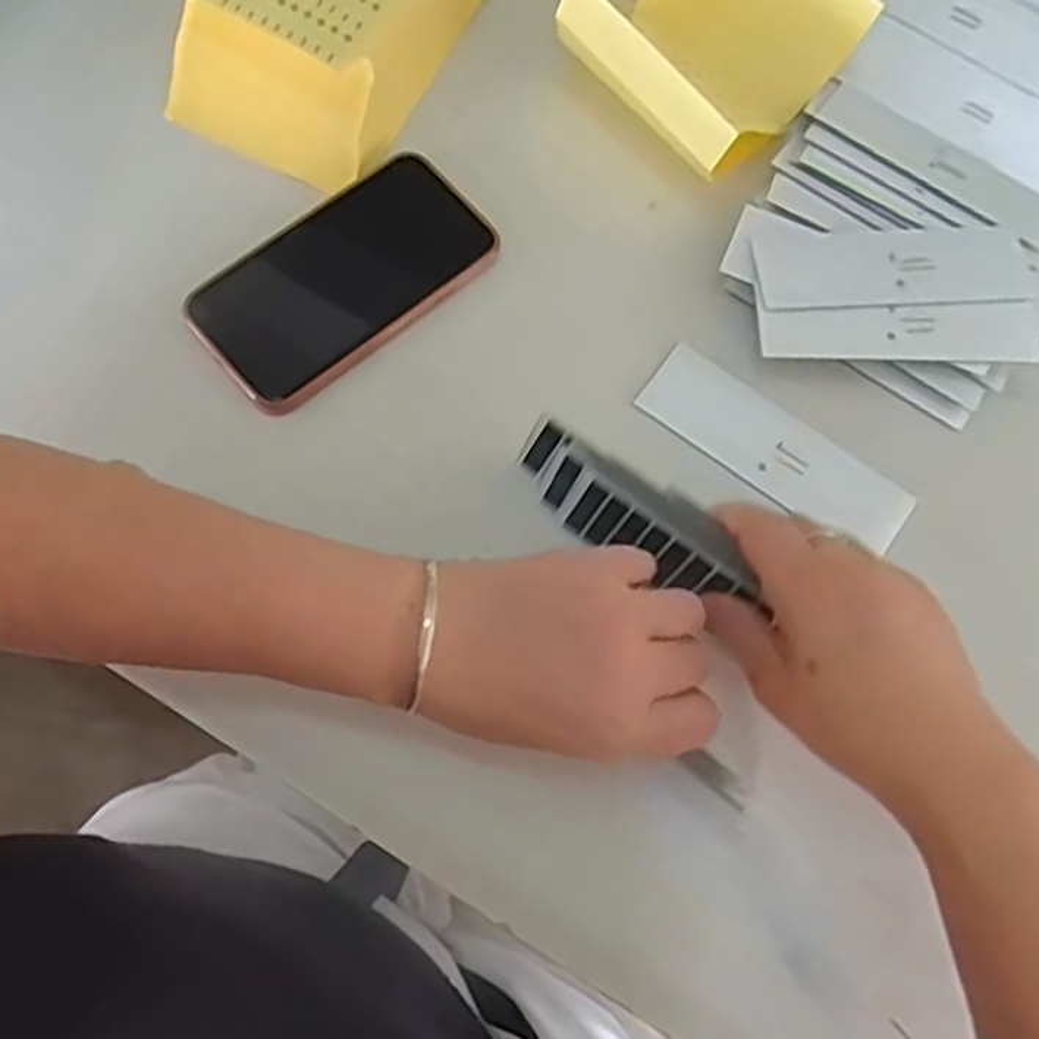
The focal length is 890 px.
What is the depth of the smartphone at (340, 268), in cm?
44.8
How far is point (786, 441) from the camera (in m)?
0.44
